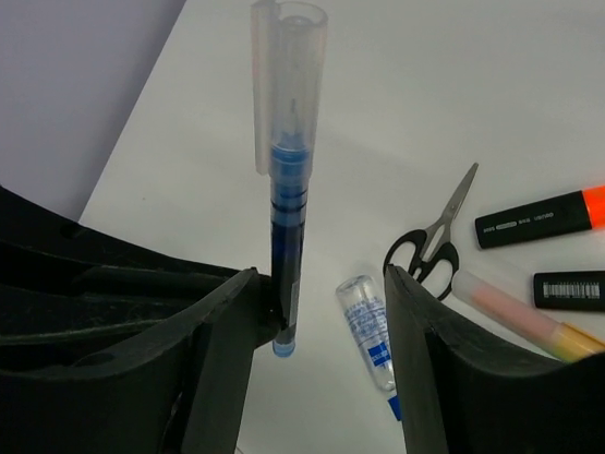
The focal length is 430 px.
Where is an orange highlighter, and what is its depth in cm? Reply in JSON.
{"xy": [564, 341], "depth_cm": 26.4}
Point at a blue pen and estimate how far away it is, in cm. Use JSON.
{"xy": [289, 30], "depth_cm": 8.8}
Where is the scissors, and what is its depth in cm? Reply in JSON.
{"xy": [420, 239], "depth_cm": 34.2}
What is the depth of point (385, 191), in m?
0.368
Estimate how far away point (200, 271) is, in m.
0.160
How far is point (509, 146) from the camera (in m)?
0.326
